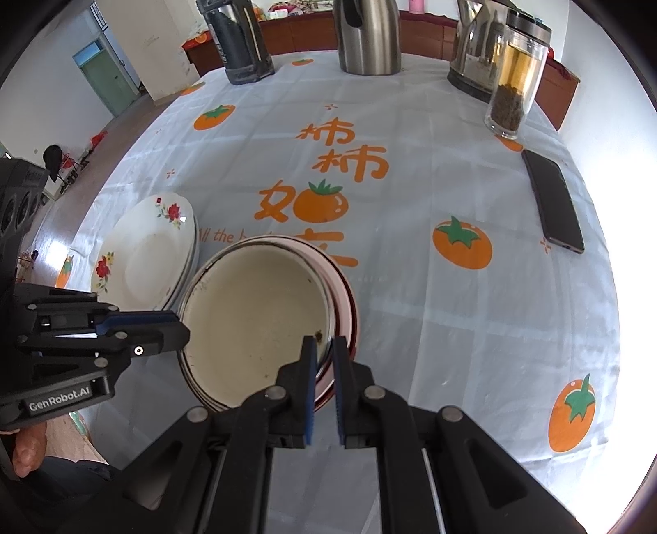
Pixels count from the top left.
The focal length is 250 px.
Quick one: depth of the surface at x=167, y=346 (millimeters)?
130 mm
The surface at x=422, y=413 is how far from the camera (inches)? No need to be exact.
3 in
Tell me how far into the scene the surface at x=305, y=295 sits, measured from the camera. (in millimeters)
165 mm
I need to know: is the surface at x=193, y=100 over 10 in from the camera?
yes
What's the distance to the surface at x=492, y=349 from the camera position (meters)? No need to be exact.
0.17 m
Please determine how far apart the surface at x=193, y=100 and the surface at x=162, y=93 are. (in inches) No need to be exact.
149 in
